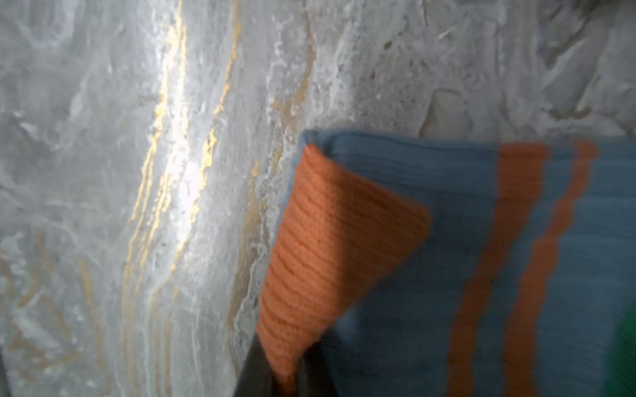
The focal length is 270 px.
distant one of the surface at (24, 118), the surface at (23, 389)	the surface at (23, 389)
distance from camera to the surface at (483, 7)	0.09 m
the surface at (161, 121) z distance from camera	0.08 m
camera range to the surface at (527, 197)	0.10 m
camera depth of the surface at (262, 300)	0.08 m
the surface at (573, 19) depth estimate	0.09 m
